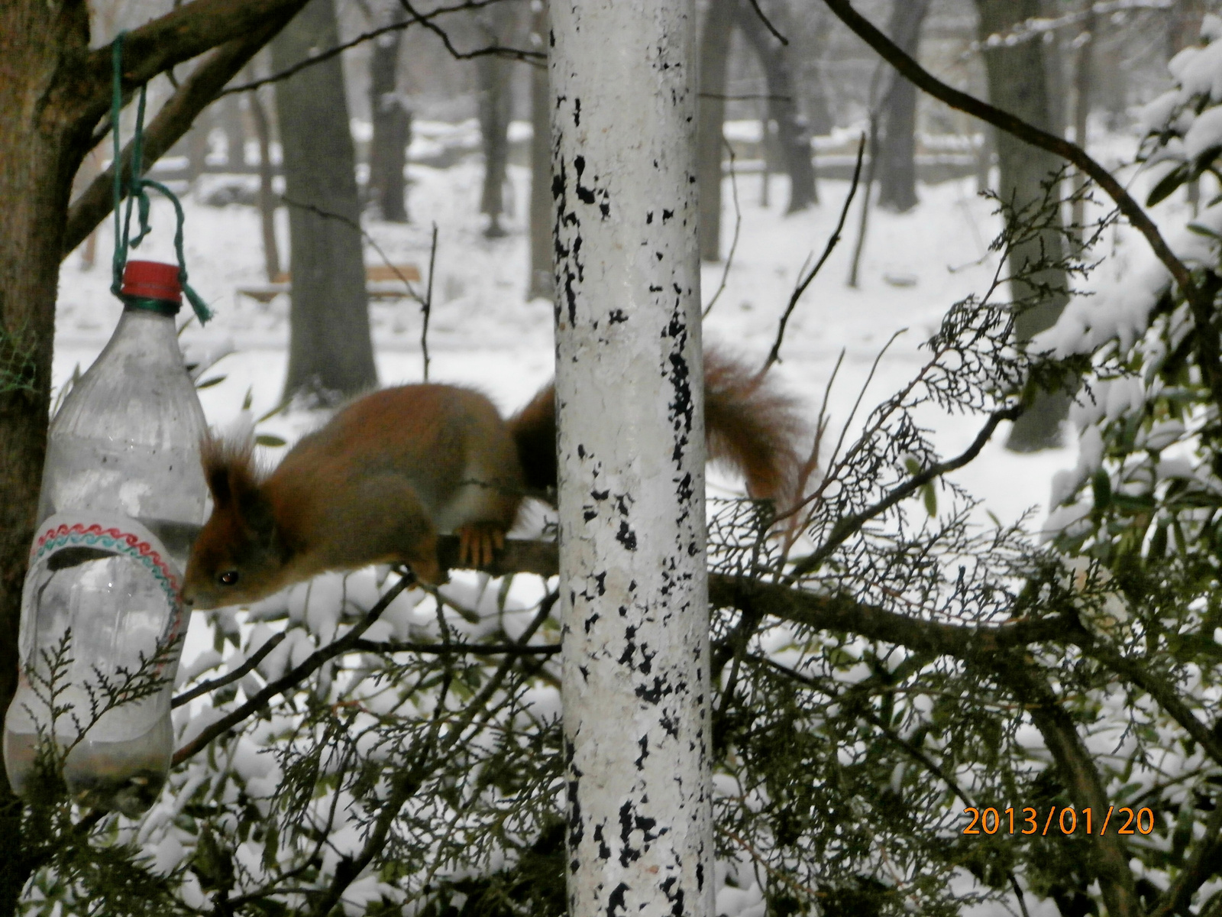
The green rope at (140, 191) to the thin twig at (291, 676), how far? around 0.301 m
